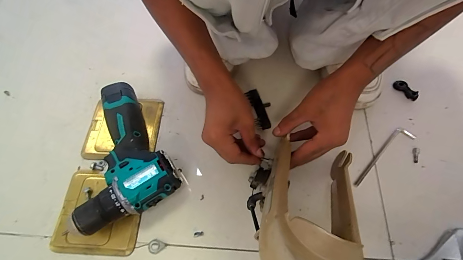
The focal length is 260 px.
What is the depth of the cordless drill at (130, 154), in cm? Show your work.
Opposite edges: (101, 89), (161, 201)
Real span: about 19.3 cm
Span in the image = sqrt((161 - 101)^2 + (201 - 89)^2) = 127 px
Depth = focal length * real span / span in the image = 260 * 19.3 / 127 = 39.5 cm
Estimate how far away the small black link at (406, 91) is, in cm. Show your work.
Opposite edges: (394, 81), (417, 98)
Real span: about 5.0 cm
Span in the image = sqrt((417 - 394)^2 + (98 - 81)^2) = 29 px
Depth = focal length * real span / span in the image = 260 * 5.0 / 29 = 44.8 cm
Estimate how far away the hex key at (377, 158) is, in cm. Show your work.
Opposite edges: (353, 184), (413, 134)
Real span: about 12.3 cm
Span in the image = sqrt((413 - 353)^2 + (184 - 134)^2) = 78 px
Depth = focal length * real span / span in the image = 260 * 12.3 / 78 = 41.0 cm
